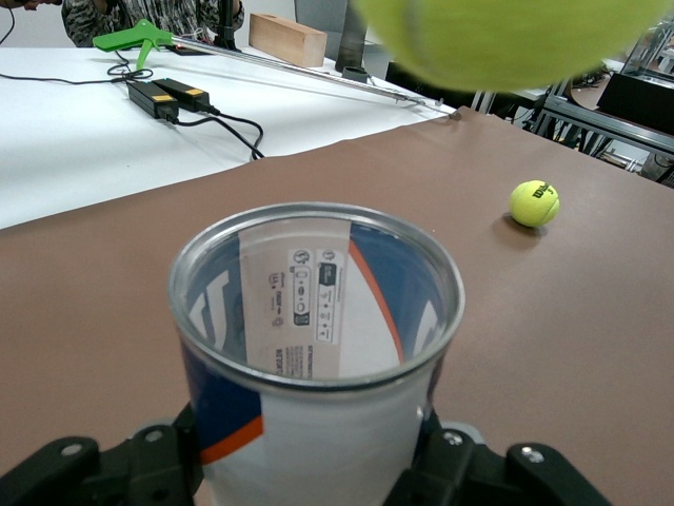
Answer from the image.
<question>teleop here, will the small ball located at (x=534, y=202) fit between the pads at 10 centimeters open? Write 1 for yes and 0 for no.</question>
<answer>1</answer>
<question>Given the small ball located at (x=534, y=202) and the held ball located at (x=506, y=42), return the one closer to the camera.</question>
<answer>The held ball</answer>
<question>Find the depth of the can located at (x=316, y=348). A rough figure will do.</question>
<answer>18 centimeters</answer>
